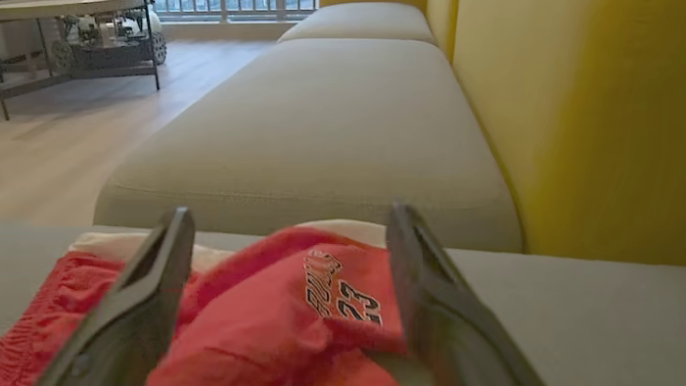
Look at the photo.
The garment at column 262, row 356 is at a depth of 8.9 in.
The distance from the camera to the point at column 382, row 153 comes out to 26.0 in.
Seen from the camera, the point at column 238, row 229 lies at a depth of 23.5 in.
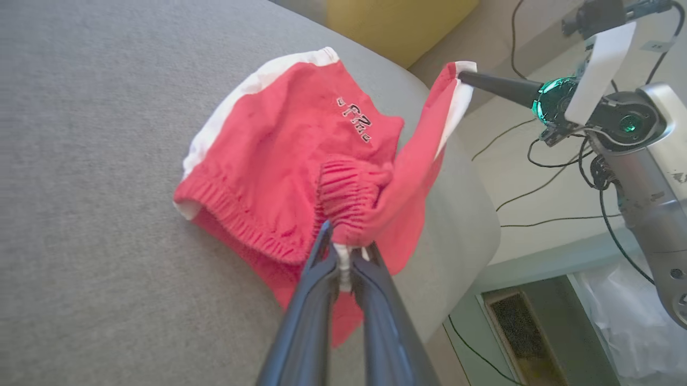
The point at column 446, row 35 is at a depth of 29.1 in.
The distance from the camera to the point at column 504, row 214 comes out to 34.5 in.
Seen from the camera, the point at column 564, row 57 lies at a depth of 27.2 in.
